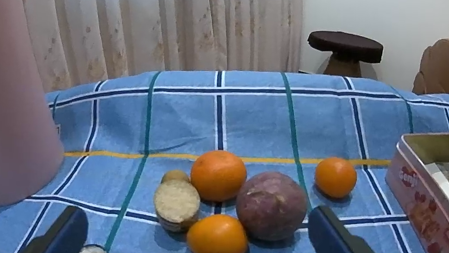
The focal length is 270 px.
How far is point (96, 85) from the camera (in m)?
0.333
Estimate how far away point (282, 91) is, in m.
0.286
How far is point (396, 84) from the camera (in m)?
1.960
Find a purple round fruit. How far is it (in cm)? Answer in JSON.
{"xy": [270, 206], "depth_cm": 16.1}
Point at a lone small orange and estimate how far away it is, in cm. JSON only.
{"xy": [335, 178], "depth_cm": 20.4}
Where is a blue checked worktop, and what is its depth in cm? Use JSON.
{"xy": [291, 130], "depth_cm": 27.0}
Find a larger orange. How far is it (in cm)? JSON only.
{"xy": [218, 175], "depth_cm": 21.3}
